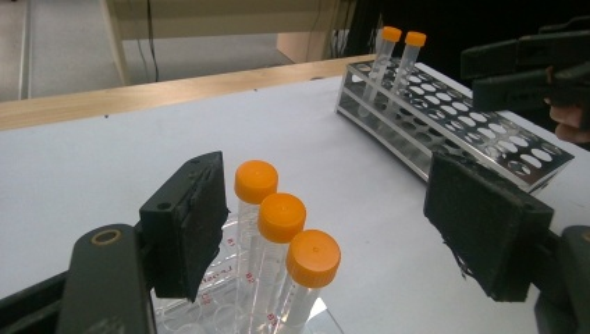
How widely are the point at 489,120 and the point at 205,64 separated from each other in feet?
6.407

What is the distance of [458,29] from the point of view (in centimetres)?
115.4

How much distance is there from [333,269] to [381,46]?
0.309 m

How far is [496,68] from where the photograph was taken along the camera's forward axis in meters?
0.249

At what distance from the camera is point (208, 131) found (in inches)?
14.21

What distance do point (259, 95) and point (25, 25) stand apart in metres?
2.662

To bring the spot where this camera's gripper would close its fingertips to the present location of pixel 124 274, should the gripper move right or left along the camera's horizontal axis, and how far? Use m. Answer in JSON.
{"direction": "left", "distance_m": 0.043}

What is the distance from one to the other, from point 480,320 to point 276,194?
0.211 meters

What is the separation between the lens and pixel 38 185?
26.6cm

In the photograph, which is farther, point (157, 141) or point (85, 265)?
point (157, 141)

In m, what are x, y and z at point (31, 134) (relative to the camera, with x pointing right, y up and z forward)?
(-0.275, 0.033, 0.313)

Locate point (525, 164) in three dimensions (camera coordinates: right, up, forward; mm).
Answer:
(210, 1, 271)

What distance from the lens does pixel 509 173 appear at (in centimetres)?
26.0

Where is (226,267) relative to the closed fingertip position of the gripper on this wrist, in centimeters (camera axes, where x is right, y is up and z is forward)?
(-4.7, -4.8, 4.9)

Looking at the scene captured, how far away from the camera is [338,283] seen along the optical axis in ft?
0.783

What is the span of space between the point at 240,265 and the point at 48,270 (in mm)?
156

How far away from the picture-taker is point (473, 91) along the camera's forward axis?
208 millimetres

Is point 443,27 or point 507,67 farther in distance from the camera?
point 443,27

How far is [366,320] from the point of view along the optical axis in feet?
0.721

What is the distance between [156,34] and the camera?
137.0 cm

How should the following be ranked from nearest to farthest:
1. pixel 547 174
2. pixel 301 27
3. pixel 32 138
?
pixel 547 174
pixel 32 138
pixel 301 27

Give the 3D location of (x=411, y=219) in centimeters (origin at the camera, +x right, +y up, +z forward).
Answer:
(11.8, -5.3, 30.2)

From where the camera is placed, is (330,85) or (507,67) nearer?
(507,67)

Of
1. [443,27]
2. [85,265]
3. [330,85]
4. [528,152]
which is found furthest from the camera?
[443,27]

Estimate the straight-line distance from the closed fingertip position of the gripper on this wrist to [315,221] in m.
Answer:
0.176

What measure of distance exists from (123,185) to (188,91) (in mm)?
225

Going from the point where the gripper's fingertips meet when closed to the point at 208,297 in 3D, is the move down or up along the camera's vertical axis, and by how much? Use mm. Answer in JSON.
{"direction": "down", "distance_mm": 58}
